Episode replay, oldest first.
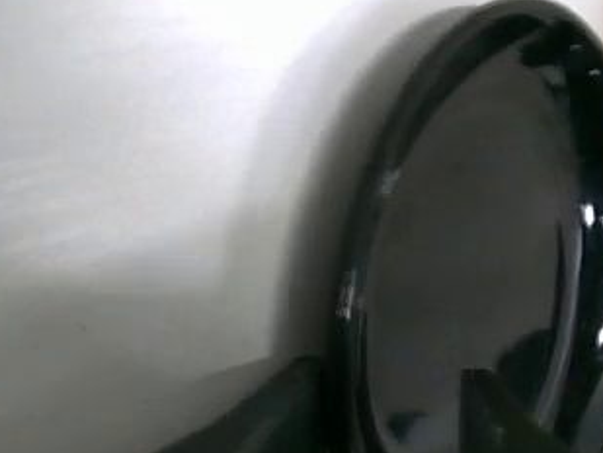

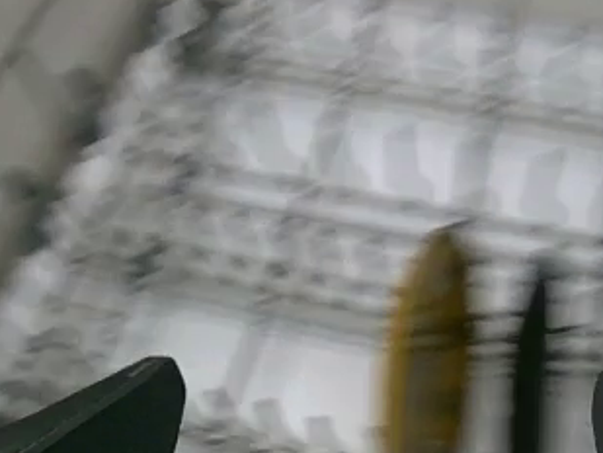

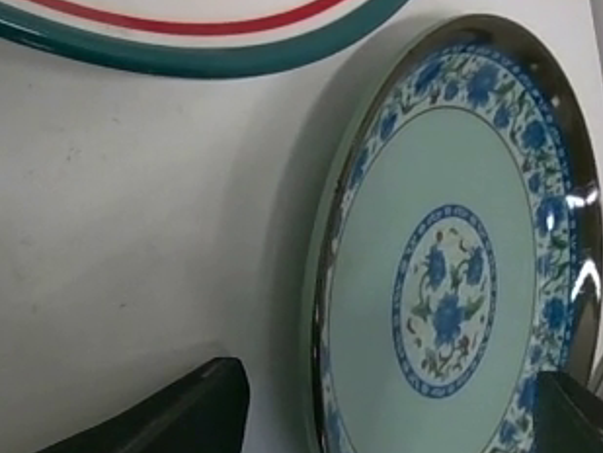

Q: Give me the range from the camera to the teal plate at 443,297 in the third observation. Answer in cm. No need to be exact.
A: I'd say 20 centimeters.
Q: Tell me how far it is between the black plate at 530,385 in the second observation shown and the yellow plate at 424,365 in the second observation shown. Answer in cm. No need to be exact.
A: Close to 12 centimeters.
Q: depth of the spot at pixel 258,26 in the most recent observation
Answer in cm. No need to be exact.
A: 13 centimeters, roughly.
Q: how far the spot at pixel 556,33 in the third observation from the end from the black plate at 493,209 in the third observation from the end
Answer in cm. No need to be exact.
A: approx 5 centimeters
